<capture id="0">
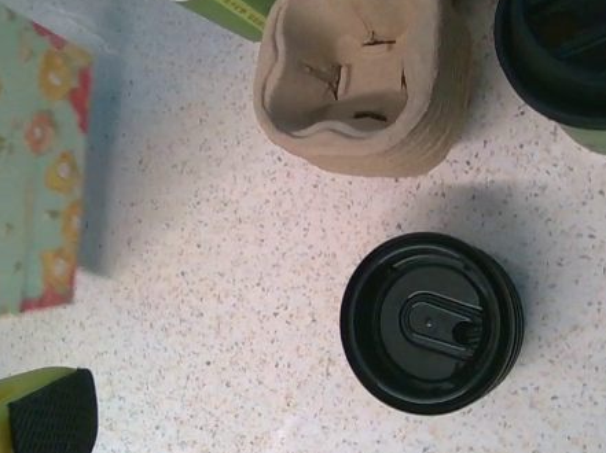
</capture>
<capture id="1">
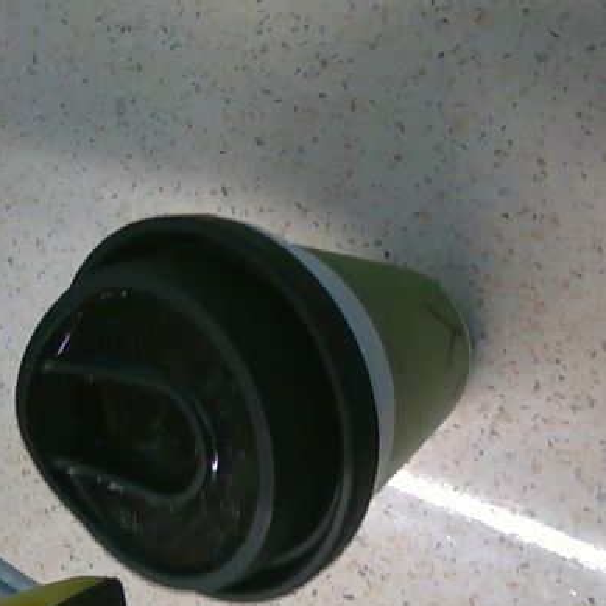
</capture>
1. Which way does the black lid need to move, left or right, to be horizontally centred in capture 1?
Right
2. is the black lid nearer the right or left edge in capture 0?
Right
